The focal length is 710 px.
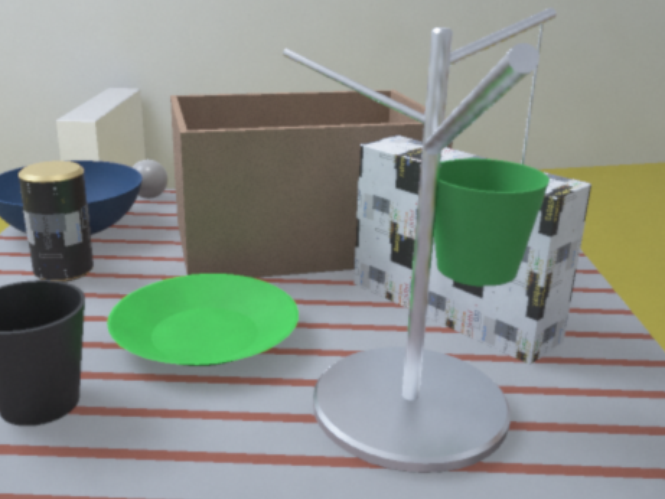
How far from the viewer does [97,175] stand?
985mm

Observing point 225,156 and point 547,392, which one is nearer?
point 547,392

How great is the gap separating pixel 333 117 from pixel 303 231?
226mm

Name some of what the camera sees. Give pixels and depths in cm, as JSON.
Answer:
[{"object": "cup", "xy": [31, 358], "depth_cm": 51.0}, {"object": "can", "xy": [56, 219], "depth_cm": 74.2}, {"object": "plate", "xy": [202, 319], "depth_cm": 69.9}]

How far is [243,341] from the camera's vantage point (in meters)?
0.66

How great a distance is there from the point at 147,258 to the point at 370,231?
275mm

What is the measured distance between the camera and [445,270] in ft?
1.76

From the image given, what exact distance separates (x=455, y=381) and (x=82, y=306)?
30.6 centimetres

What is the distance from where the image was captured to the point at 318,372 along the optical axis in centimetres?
62.6

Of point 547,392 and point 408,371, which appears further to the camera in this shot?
point 547,392

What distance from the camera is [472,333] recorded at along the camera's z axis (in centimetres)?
68.8

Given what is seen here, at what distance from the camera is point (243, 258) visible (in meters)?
0.79

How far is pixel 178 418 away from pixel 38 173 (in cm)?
33.3

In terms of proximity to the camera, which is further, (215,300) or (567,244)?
(215,300)

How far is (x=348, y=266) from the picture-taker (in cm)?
82.5

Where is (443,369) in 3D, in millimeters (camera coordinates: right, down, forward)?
(95, 103, 611)

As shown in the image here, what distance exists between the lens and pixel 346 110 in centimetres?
95.3

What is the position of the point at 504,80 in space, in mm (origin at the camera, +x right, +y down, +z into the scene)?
(73, -72, 302)
